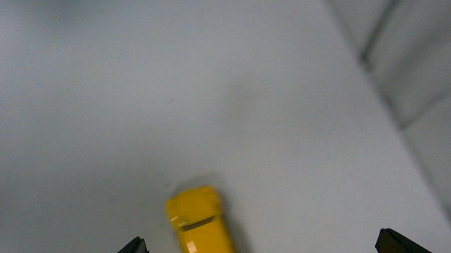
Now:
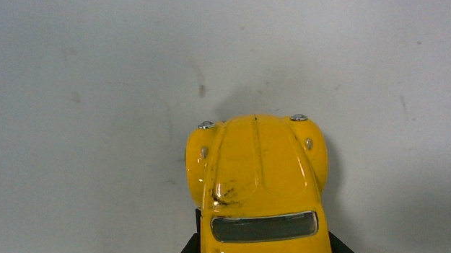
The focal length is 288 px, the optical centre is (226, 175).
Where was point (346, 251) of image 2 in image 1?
on the gripper
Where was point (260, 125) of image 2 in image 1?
[185, 199]
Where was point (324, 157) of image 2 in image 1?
[211, 205]
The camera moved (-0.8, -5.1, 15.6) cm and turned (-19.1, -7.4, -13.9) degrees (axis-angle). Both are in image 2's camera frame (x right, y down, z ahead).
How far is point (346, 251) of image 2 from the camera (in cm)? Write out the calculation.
In image 1: it moves with the camera, so can't triangulate
Depth ≈ 8.4 cm
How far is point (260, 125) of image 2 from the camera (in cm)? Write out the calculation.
In image 1: (185, 199)
Lens distortion: small
With the camera's turn undone = (185, 199) rotated by (19.1, 7.4, 13.9) degrees = (229, 96)
Shift in x = 229 − 260 = -31 px
Pixels from centre = 229 − 226 = 3 px
Depth = (focal length × move right − pixels from centre × move ahead) ÷ shift = (288 × (-0.8) − 3 × 15.6) ÷ (-31) = (-230.4 − 46.8) ÷ (-31) = -277.2 ÷ (-31) = 8.9 cm
